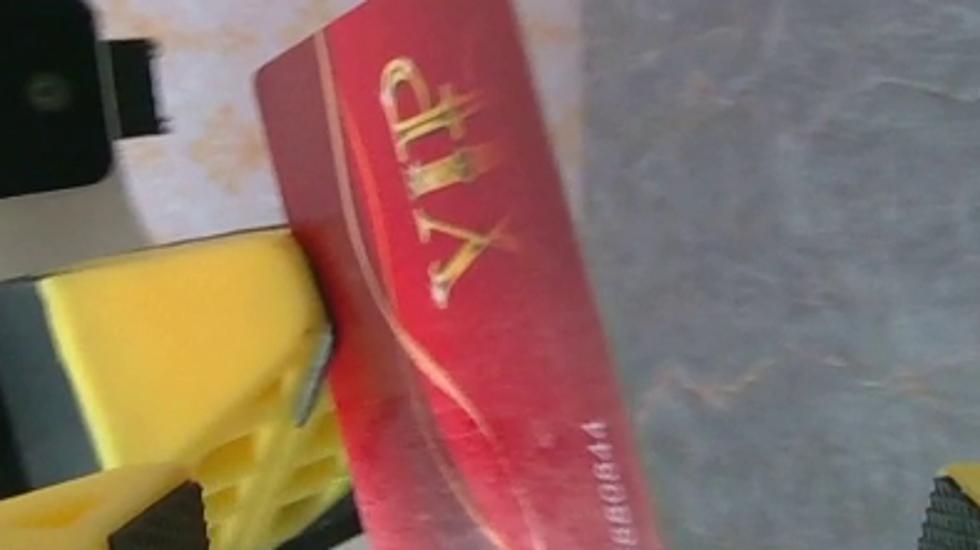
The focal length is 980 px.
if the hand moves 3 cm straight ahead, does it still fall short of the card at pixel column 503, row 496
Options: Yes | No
No

